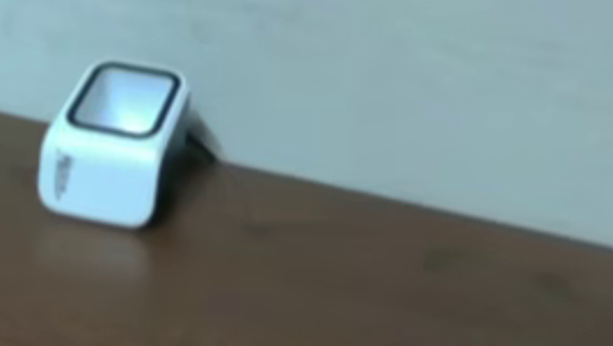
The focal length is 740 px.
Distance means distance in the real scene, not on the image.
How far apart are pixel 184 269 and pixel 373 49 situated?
0.768 ft

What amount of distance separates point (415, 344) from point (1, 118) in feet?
1.460

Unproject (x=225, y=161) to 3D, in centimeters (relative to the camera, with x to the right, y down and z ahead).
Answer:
(-7.4, -1.1, 66.8)

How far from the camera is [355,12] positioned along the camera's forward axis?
59.0 centimetres

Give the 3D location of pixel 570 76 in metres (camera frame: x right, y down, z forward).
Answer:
(0.204, -0.075, 0.582)

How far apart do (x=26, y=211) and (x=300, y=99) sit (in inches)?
9.40

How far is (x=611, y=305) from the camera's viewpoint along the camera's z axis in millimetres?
553

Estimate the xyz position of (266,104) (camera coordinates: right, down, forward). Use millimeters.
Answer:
(-35, -59, 636)

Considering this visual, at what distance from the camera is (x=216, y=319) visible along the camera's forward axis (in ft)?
1.518

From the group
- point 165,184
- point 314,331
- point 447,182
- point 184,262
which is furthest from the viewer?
point 447,182

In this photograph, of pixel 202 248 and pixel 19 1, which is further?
pixel 19 1

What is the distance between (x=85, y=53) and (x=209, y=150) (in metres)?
0.139

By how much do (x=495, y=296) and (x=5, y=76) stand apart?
0.471m

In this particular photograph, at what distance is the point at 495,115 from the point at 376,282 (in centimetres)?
17.7

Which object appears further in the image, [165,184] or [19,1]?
[19,1]

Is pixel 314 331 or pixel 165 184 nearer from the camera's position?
pixel 314 331

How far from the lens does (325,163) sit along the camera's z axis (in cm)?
65.0

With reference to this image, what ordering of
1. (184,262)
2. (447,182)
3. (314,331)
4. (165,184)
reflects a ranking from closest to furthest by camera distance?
(314,331) < (184,262) < (165,184) < (447,182)

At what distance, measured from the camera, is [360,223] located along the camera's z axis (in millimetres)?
606

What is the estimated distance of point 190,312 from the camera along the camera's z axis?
1.521 feet

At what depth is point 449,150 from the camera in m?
0.624

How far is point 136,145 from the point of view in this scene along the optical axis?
515 mm

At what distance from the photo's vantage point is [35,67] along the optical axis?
666 mm
